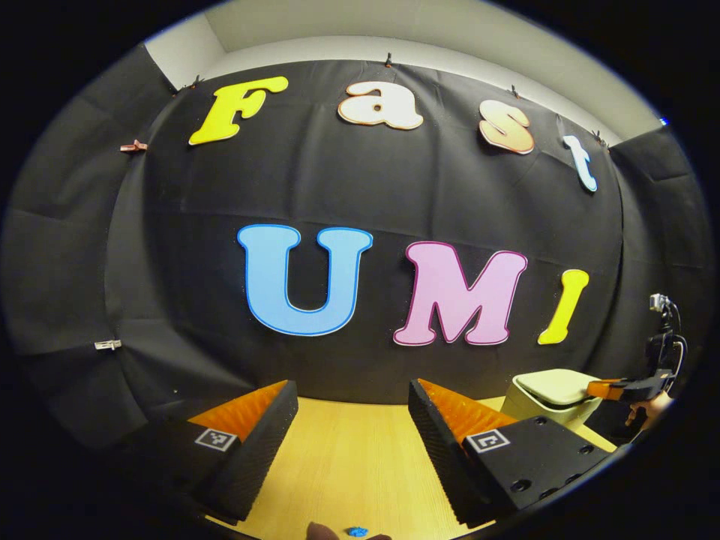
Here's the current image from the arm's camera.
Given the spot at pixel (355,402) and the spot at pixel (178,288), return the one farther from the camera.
the spot at pixel (355,402)
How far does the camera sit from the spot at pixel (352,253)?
55.7 cm
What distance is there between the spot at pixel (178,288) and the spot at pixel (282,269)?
33.1 cm
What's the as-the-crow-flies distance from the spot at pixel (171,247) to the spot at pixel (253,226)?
27.3 cm
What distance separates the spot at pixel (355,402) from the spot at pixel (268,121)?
99.4 cm
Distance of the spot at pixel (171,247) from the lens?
51.6 cm
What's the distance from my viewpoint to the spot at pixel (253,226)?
53.0 cm
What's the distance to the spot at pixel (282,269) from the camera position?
55.1 cm
